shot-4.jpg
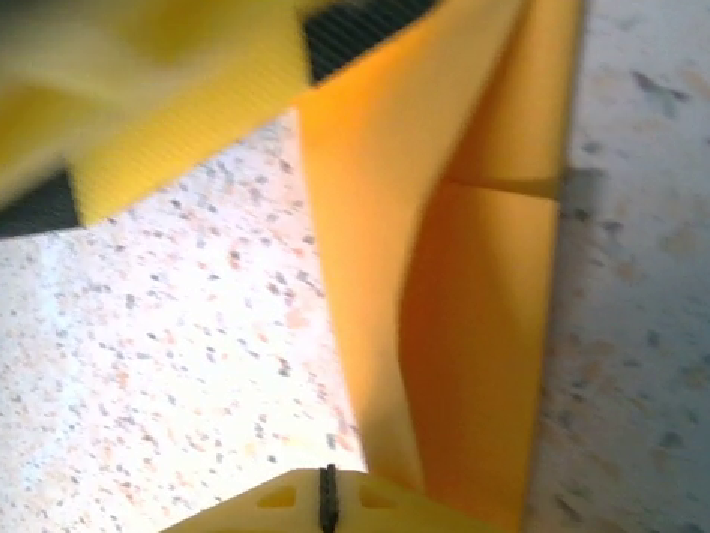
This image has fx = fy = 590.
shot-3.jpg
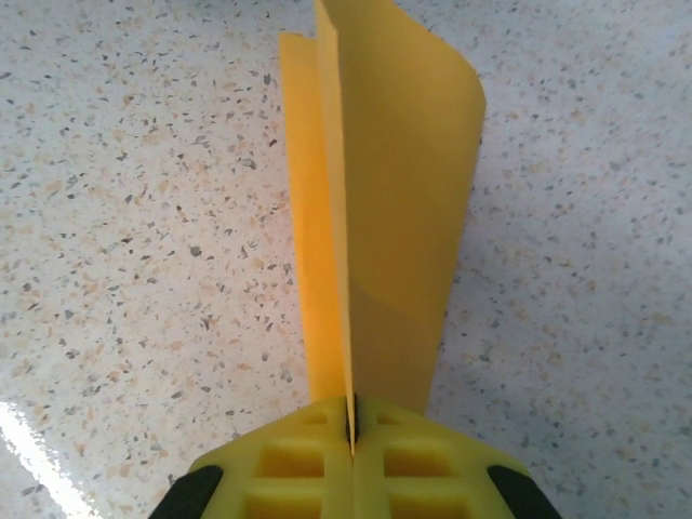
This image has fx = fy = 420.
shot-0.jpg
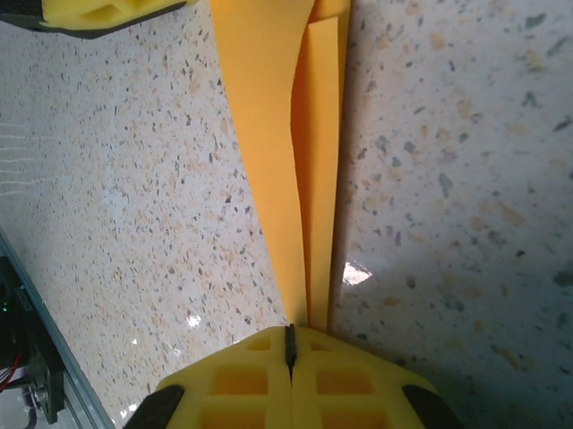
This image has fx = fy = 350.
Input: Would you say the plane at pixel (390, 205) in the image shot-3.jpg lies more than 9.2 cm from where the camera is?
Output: Yes
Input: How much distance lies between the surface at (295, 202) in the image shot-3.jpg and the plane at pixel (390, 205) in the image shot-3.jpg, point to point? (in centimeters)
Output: 3.3 cm
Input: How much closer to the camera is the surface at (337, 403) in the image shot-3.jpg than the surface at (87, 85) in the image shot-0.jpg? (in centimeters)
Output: 8.9 cm
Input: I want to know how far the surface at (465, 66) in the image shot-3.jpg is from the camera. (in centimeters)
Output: 17.1 cm
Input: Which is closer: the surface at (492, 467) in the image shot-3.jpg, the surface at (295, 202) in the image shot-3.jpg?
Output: The surface at (492, 467) in the image shot-3.jpg
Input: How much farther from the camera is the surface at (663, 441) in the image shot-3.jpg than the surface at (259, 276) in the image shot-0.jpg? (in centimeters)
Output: 2.3 cm
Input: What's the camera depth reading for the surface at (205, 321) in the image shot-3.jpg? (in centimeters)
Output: 13.0 cm
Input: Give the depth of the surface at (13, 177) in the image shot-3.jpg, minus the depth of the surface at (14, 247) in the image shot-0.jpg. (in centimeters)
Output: -21.7 cm
